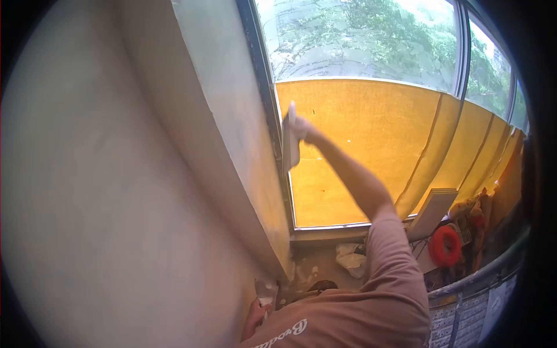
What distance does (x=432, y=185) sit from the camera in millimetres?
810

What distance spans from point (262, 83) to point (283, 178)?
1.895 ft

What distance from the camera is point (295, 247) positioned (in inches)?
62.12

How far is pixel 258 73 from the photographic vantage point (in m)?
0.59

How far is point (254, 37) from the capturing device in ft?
1.54

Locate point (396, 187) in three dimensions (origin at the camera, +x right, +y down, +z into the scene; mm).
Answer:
(909, 54, 960)

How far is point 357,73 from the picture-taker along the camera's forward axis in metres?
0.55

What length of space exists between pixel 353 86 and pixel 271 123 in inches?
15.78

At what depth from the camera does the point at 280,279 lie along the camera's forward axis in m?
1.31

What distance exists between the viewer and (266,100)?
67.4 cm

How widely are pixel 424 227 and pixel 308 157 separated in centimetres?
138.2

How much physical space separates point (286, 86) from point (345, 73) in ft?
0.84

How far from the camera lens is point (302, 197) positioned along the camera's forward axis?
119.2 centimetres

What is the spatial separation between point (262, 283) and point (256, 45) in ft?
3.02

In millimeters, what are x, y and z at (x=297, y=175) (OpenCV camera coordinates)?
(207, -23, 1037)

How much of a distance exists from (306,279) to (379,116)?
4.649 ft

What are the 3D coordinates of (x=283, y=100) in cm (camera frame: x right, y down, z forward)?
(8.8, -33.4, 69.0)

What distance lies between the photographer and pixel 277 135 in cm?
79.6
